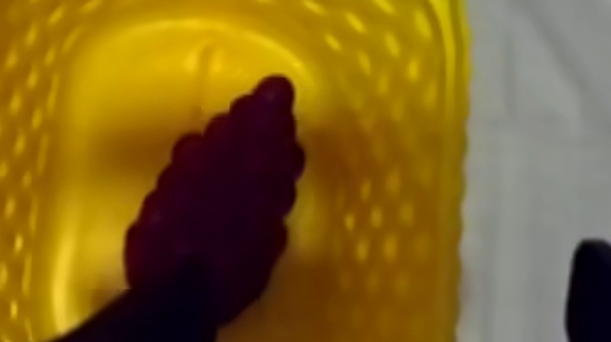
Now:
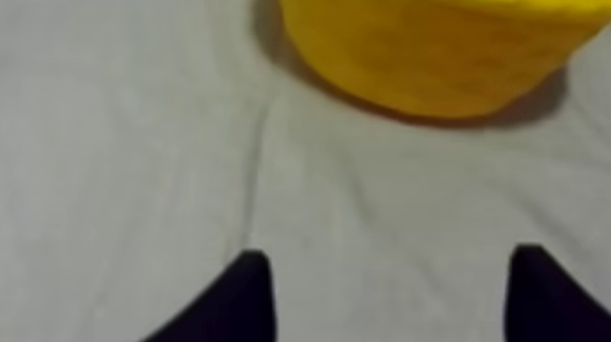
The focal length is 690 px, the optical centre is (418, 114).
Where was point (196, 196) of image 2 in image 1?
out of view
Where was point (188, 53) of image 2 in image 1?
out of view
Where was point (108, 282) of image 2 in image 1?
out of view
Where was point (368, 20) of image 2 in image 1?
out of view
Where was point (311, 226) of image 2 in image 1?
out of view
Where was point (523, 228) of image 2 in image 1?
out of view
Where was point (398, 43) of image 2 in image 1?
out of view
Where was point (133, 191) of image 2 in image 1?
out of view
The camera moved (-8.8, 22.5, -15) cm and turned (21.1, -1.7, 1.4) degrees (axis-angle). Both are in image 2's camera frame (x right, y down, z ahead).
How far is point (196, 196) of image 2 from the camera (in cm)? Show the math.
In image 1: out of view, so can't triangulate
Depth by eye ≈ 29.6 cm
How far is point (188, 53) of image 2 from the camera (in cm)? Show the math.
In image 1: out of view, so can't triangulate
Depth by eye ≈ 33.8 cm
